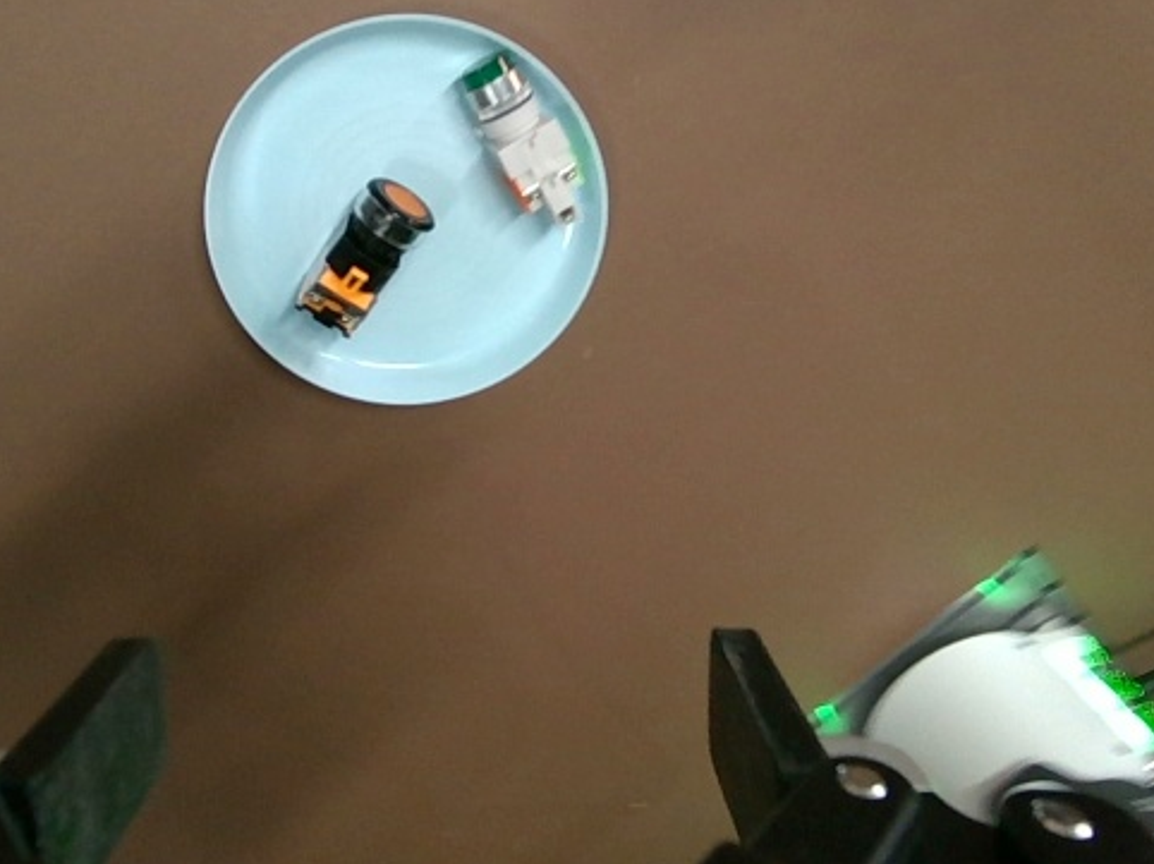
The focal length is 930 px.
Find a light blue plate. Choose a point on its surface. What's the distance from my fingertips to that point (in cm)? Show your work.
Where the fingertips would meet: pixel (442, 652), depth: about 16.4 cm
Light blue plate: pixel (357, 106), depth: about 42.0 cm
Ahead = object depth - fingertip depth = 42.0 - 16.4 = 25.6 cm
Right of the fingertips: about -5.4 cm
Down from the fingertips: about -15.1 cm
Straight-line distance = sqrt(ahead^2 + right^2 + down^2) = sqrt(25.6^2 + (-5.4)^2 + (-15.1)^2) = 30.2 cm
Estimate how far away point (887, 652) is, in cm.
59.3
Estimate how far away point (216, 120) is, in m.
0.413
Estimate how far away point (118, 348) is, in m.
0.439
